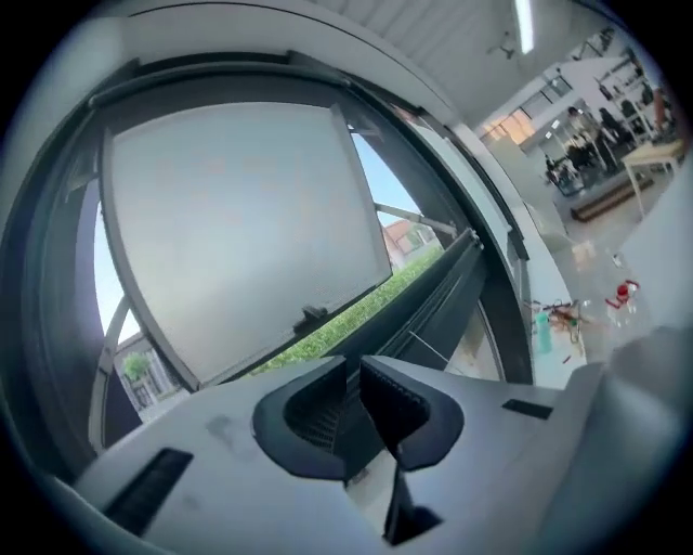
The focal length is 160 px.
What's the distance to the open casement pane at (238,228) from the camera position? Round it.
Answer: About 14 inches from the camera.
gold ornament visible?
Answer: no
